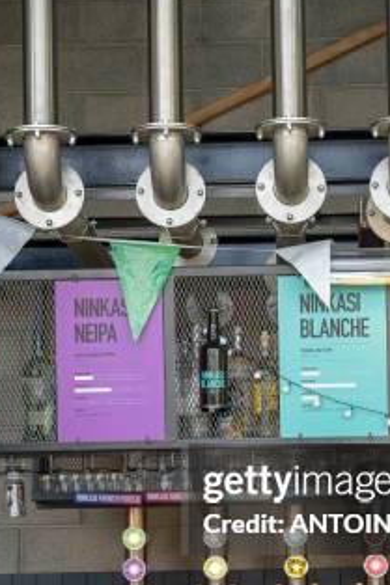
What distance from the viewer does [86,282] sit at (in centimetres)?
567

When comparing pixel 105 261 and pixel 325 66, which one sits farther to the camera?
pixel 325 66

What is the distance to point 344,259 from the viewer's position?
559cm

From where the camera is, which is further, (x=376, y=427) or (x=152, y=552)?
(x=152, y=552)

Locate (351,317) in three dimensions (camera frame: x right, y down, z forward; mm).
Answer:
(471, 76, 5622)

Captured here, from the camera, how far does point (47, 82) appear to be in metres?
5.11

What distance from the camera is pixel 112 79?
763 cm

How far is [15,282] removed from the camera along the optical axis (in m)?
5.66

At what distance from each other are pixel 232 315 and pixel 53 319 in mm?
540

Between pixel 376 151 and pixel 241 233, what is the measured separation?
1298 mm

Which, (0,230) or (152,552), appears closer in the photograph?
(0,230)

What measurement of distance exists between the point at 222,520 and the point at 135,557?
4.26ft

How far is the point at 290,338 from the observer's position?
18.5 ft

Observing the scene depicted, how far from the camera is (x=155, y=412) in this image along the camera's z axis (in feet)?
18.6

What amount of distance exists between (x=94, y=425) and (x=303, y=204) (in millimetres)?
1049

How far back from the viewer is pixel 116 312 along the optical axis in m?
5.67

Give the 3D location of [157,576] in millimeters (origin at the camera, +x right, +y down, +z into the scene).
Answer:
(-150, 1140, 7517)

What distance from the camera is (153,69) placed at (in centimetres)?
514

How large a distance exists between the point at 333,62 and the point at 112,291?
7.12 feet

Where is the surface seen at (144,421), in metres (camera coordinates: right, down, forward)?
(-0.15, 0.39, 5.65)

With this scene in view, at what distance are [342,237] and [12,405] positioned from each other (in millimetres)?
1558
